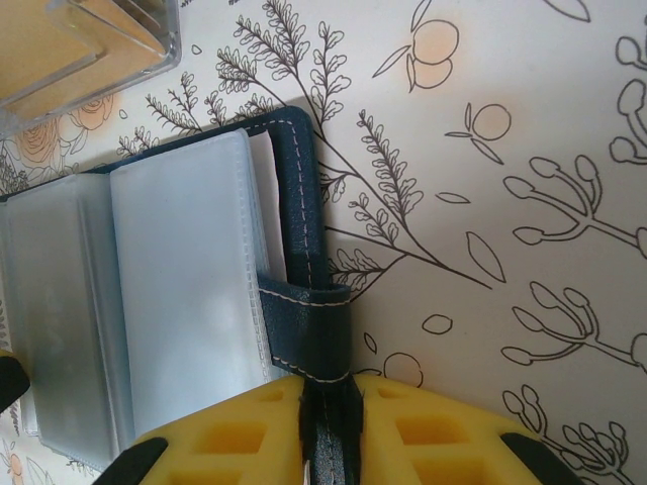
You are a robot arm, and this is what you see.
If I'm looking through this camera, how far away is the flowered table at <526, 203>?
Around 7.2cm
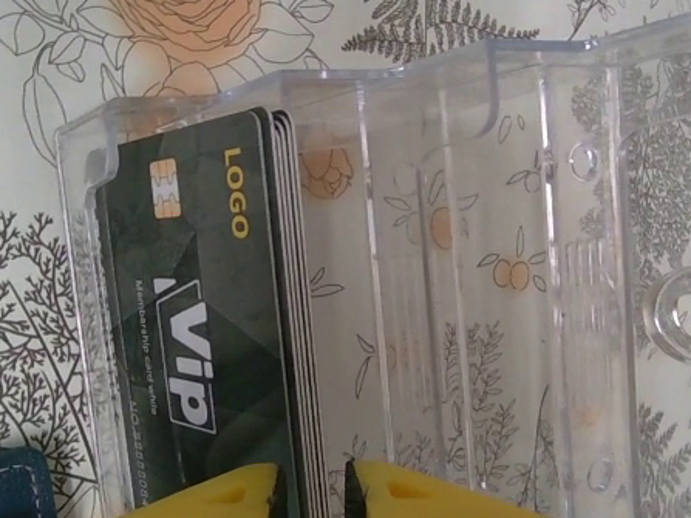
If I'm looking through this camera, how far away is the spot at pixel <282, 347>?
Around 10.0cm
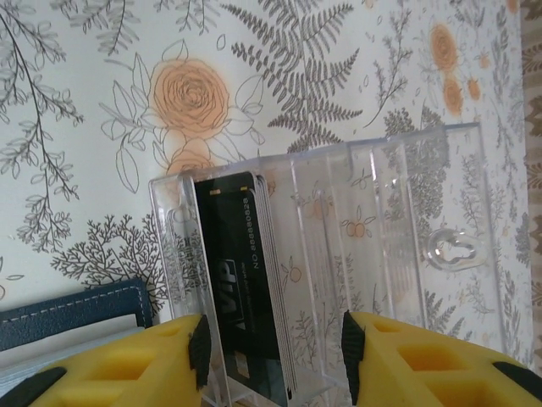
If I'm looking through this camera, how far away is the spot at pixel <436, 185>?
Around 27.4cm
